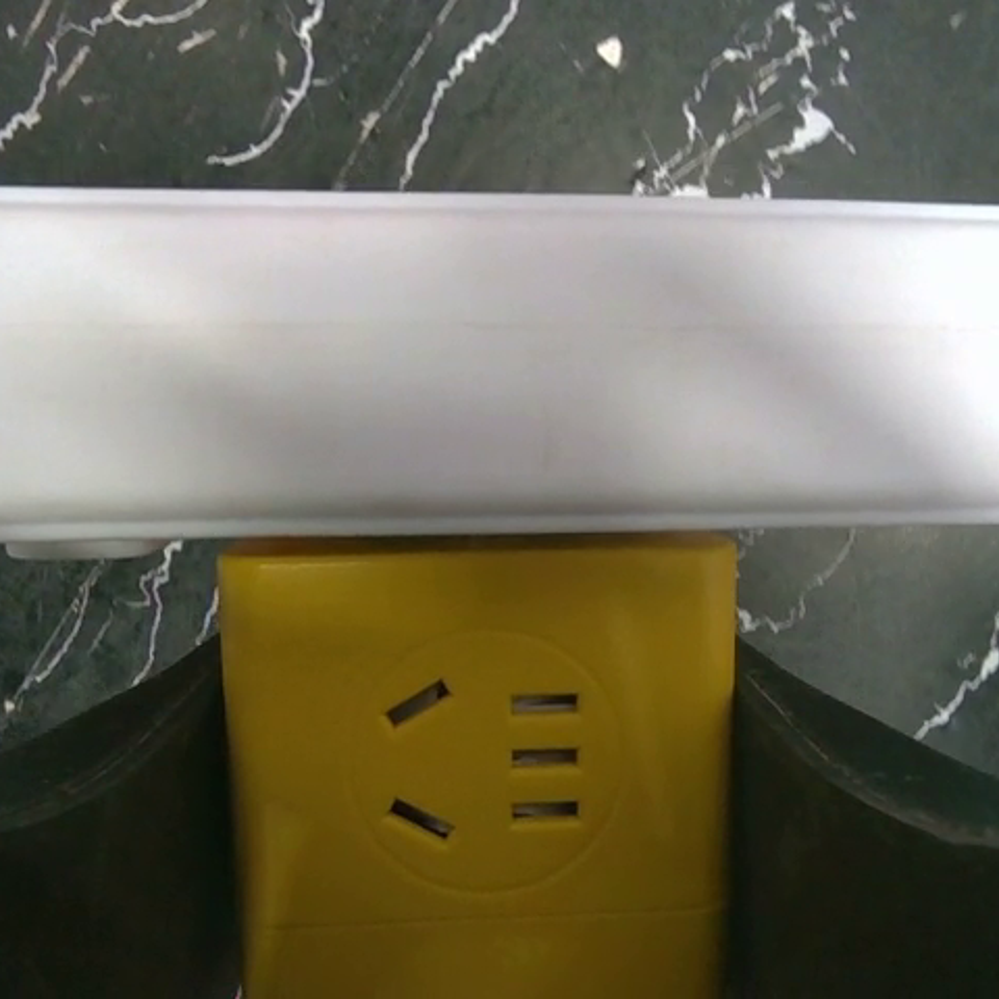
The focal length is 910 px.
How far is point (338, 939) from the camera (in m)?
0.100
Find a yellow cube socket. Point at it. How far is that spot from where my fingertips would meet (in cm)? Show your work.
Where the fingertips would meet: pixel (479, 624), depth ≈ 14.9 cm
Yellow cube socket: pixel (479, 685), depth ≈ 10.1 cm
Forward = object depth - fingertip depth = 10.1 - 14.9 = -4.8 cm
Right of the fingertips ≈ 0.1 cm
Down from the fingertips ≈ 0.1 cm
Distance = sqrt(forward^2 + right^2 + down^2) = sqrt((-4.8)^2 + 0.1^2 + 0.1^2) = 4.8 cm
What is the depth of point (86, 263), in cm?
8.7
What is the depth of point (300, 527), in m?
0.092
